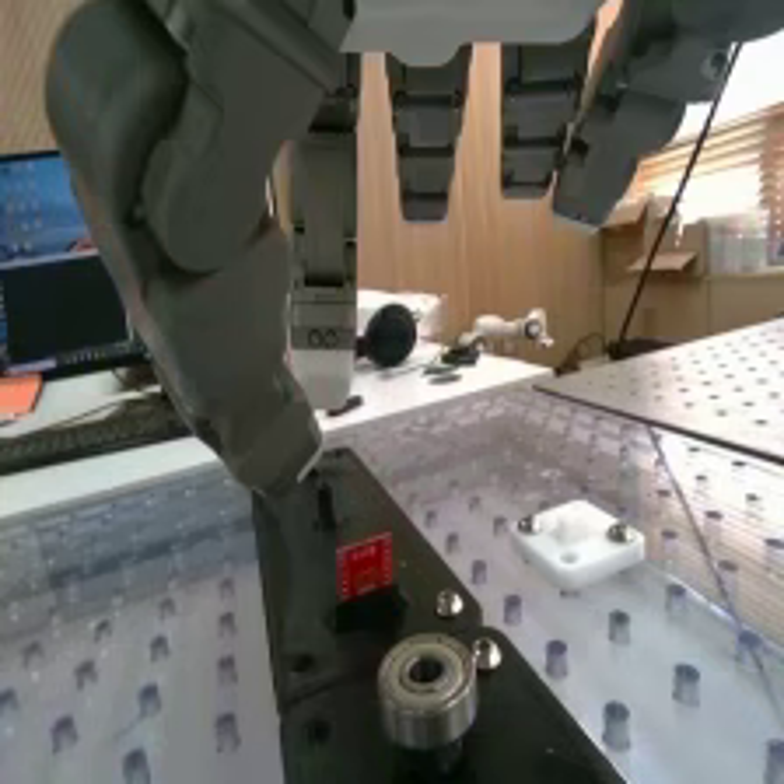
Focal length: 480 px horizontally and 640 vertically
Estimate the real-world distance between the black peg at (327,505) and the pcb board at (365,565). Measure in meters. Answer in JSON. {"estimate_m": 0.070}
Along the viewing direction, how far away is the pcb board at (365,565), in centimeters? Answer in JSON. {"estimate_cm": 16.3}
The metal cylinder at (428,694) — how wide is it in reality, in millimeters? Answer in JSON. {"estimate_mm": 22}
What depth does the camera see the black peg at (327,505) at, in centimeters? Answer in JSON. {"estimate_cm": 22.9}
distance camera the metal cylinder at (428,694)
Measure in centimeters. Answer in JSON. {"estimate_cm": 10.8}
